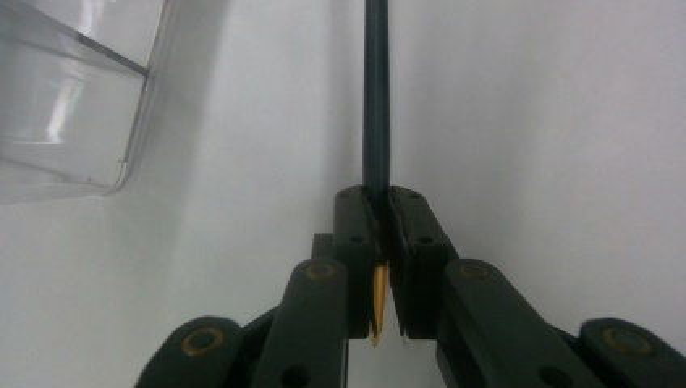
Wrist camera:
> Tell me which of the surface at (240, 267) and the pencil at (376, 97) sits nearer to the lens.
the pencil at (376, 97)
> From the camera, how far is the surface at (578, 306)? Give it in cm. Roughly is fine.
about 12cm
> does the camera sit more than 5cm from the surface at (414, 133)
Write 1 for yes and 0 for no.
1
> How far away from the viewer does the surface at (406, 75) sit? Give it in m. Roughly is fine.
about 0.12m
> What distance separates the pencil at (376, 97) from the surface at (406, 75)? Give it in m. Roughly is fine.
about 0.03m
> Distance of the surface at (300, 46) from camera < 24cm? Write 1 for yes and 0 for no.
1
